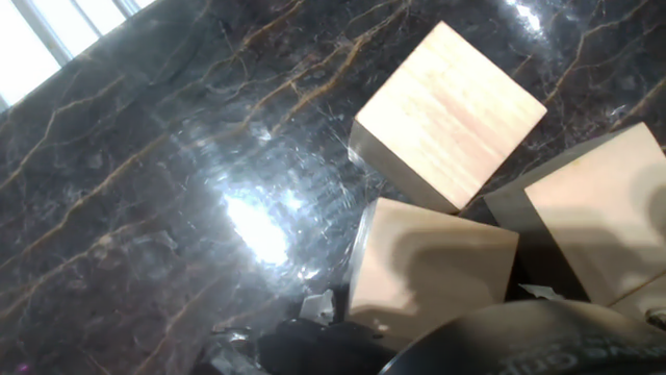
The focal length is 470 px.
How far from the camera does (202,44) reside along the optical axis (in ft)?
0.864

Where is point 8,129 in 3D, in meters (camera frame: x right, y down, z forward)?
(-0.181, -0.033, 0.258)

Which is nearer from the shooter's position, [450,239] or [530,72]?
[450,239]

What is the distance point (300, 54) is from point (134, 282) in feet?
0.500

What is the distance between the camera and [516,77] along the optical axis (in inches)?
10.33

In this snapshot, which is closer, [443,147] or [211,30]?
[443,147]

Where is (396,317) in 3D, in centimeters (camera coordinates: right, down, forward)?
(2.3, 5.2, 19.4)

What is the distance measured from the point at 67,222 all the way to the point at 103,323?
0.057 meters

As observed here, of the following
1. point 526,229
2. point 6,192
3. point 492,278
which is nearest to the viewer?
point 492,278

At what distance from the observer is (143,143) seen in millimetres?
258

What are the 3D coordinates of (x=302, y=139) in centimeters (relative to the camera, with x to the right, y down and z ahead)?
(-2.1, -2.8, 25.9)

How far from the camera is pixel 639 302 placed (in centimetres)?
19.5

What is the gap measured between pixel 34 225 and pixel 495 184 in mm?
250

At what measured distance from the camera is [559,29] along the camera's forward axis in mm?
265

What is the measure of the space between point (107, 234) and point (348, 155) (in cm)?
13.6

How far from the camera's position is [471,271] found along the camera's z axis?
7.70 inches

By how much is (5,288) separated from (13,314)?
1.4 centimetres

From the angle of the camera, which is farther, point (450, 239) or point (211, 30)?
point (211, 30)

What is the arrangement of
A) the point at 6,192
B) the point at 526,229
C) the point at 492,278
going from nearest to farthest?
the point at 492,278 < the point at 526,229 < the point at 6,192

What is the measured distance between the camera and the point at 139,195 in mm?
255

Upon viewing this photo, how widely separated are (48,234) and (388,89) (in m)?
0.196

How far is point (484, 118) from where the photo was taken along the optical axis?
203 mm

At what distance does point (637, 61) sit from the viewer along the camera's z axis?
0.864ft
